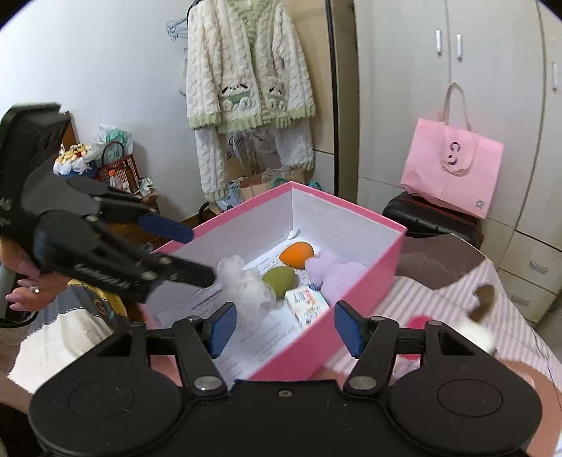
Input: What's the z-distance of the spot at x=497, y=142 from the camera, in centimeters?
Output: 54.8 centimeters
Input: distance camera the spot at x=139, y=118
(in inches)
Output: 45.7 inches
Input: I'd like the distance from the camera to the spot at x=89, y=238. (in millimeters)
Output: 126 millimeters
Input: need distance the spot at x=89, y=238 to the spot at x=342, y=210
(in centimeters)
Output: 30.9 centimeters
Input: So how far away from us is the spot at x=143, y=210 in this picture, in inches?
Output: 7.9 inches
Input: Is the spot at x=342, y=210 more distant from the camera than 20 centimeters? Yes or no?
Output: yes
